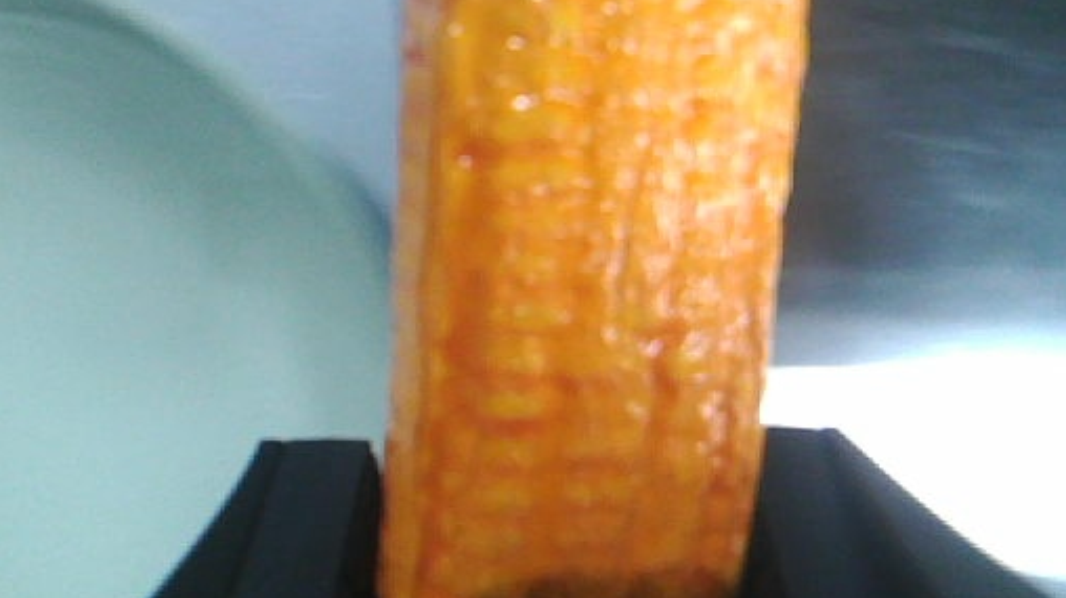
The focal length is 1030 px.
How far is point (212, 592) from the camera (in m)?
0.083
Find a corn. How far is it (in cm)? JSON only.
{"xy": [605, 47], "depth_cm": 8.1}
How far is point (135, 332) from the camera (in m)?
0.213
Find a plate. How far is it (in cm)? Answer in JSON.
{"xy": [120, 288], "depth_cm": 21.2}
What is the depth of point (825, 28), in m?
0.161
